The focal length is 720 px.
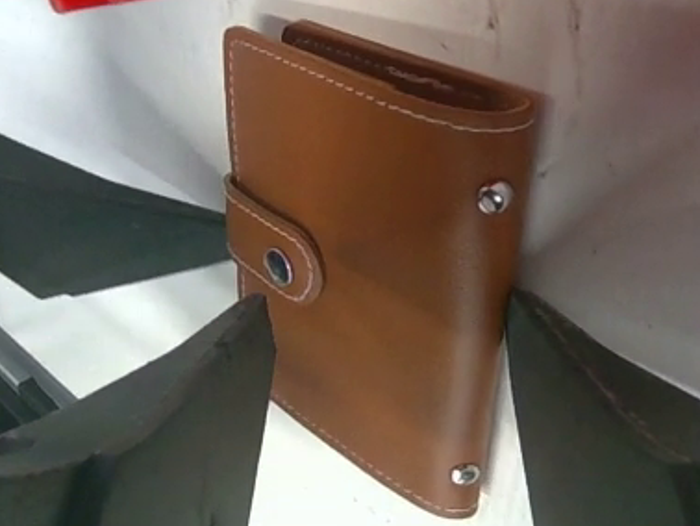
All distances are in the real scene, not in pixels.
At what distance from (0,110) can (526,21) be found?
10.01 inches

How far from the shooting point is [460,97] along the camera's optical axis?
139mm

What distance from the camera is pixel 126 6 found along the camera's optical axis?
22.3 cm

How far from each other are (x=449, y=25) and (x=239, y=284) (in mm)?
93

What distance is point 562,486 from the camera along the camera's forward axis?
0.344 feet

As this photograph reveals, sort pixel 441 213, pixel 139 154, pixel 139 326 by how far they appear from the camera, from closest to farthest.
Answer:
pixel 441 213, pixel 139 154, pixel 139 326

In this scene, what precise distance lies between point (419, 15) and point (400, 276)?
56 millimetres

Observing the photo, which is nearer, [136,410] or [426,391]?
[136,410]

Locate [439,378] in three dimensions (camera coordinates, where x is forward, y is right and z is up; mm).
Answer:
(158, 20, -25)

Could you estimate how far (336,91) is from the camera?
5.73 inches

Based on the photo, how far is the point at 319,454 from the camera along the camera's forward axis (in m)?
0.24

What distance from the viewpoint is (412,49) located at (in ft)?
0.51

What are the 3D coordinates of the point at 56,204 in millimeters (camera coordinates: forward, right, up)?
(194, -76, 16)

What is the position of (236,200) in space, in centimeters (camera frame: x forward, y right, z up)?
(18.3, -2.8, 1.6)

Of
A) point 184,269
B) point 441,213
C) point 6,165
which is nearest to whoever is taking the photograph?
point 441,213

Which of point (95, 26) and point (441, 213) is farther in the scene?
point (95, 26)

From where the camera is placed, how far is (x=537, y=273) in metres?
0.15

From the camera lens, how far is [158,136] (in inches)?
9.32

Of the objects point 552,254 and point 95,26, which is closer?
point 552,254

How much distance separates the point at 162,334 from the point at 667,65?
0.714 ft

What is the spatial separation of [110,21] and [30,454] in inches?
7.52

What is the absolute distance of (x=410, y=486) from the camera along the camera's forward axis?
181 mm

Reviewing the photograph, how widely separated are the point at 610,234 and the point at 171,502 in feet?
0.32
